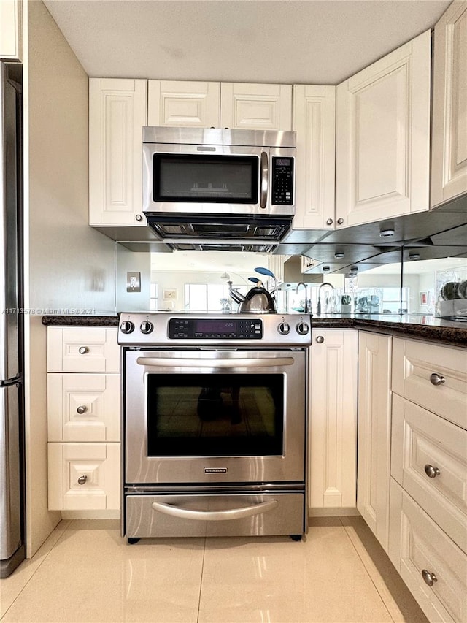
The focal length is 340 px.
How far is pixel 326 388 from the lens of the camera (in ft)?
4.72

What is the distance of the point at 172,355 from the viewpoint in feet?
4.39

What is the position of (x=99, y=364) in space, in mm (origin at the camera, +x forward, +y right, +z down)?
(1397, -550, 219)

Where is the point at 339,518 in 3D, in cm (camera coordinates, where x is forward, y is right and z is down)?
(154, 48, 94)

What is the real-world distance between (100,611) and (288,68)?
7.43 ft

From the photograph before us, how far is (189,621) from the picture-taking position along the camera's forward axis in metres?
1.03

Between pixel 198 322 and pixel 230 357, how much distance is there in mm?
186

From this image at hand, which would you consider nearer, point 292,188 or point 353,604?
point 353,604

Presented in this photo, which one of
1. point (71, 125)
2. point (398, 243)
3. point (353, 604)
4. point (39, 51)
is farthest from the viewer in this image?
point (398, 243)

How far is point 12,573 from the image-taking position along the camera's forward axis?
3.96 feet

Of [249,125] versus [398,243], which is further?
[398,243]

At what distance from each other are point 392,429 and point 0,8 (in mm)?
1964

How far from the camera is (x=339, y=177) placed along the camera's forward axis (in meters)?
1.71

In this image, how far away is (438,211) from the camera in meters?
1.45

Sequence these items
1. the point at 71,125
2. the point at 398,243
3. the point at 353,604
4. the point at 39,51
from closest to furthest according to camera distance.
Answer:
the point at 353,604, the point at 39,51, the point at 71,125, the point at 398,243

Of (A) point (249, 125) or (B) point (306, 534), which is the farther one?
(A) point (249, 125)

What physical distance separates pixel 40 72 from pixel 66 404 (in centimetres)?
130

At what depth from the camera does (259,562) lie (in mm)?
1270

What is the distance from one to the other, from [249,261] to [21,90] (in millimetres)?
1331

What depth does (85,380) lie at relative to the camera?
4.57ft

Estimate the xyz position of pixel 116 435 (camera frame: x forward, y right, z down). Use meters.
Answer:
(1.41, -0.49, 0.51)

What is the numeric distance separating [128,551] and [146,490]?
0.24 meters

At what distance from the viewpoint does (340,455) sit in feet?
4.77
